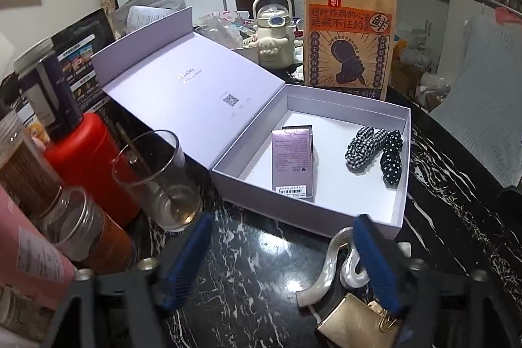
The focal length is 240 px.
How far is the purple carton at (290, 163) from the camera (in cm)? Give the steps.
Real size: about 5.3 cm
Edge pixels: (271, 163), (313, 163)
Size in the image = 313 - 271 = 42 px
Depth = focal length * real size / size in the image = 240 * 5.3 / 42 = 30.3 cm
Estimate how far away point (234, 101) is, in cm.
34.7
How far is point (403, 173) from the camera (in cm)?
27.9
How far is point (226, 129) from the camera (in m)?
0.316
